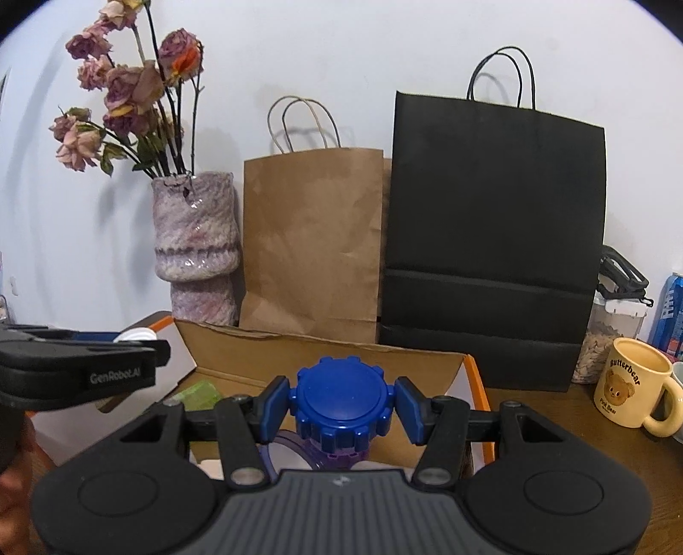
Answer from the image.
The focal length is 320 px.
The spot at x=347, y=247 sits 0.382 m from the camera.
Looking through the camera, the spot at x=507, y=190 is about 0.282 m away.
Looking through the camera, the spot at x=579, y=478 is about 0.045 m away.
